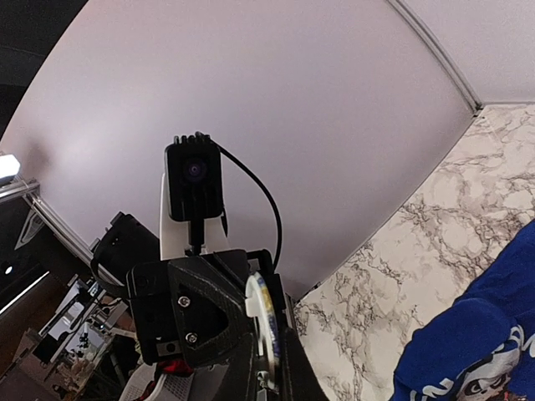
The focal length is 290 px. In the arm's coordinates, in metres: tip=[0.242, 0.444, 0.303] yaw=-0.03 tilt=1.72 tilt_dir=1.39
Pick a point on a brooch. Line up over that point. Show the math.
Brooch: pixel (261, 321)
Where the gripper would land: below the picture
Gap right in the picture ≈ 0.011 m
Gap up in the picture ≈ -0.006 m (measured in the arm's xy plane; from this camera angle, the point appears above the landing spot)
Picture right, in the arm's axes = (cos(yaw), sin(yaw)) = (cos(-0.03), sin(-0.03)) = (1.000, -0.030)
Picture up, in the arm's axes = (-sin(yaw), cos(yaw)) = (0.030, 1.000)
Move = gap right · picture right + gap up · picture up = 0.011 · (1.000, -0.030) + (-0.006) · (0.030, 1.000) = (0.011, -0.006) m
Target = tip + move = (0.242, 0.444) + (0.011, -0.006) = (0.253, 0.438) m
Distance to move = √(0.011² + (-0.006)²) = 0.013 m
Already lined up (within 0.02 m)? 0.013 < 0.02, so yes
